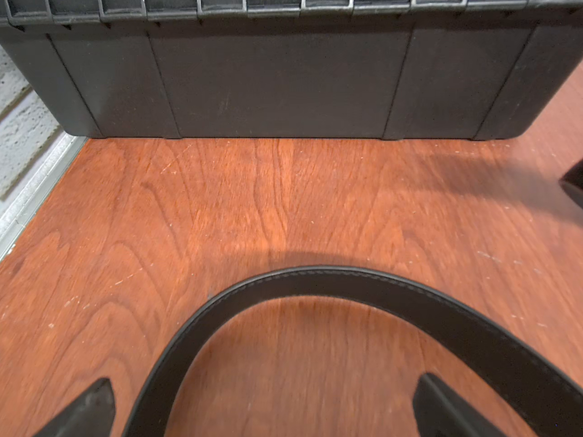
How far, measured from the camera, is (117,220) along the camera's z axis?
21.7 cm

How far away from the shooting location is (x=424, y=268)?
0.194m

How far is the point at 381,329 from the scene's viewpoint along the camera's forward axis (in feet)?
0.562

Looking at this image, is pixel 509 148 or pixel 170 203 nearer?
pixel 170 203

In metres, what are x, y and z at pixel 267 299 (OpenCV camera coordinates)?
(-0.015, 0.044, 0.178)

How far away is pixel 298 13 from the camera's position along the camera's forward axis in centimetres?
17.4

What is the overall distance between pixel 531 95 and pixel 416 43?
9.9cm

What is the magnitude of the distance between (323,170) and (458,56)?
0.110 m

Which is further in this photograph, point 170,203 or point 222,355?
point 170,203

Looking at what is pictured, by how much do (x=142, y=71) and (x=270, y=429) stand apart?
22.3 cm

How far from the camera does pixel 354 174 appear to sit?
242 mm

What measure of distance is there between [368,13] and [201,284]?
0.177 meters

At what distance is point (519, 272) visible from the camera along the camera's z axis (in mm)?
193

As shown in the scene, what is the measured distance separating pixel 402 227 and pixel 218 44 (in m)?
0.165

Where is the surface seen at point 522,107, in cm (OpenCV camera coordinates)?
(16.6, -7.5, 23.4)

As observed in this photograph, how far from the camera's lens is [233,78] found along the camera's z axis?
0.215 metres

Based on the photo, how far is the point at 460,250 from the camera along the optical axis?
202 millimetres

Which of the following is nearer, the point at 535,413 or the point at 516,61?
the point at 535,413

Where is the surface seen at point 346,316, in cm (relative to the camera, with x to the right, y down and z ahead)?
(3.0, 5.1, 17.5)

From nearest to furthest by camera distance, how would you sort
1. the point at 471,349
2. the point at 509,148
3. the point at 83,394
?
the point at 83,394 < the point at 471,349 < the point at 509,148

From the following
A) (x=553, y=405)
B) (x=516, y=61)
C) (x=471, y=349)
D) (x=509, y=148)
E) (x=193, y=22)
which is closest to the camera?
(x=553, y=405)

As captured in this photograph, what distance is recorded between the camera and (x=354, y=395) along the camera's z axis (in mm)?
152

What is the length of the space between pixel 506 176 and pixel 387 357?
166 millimetres
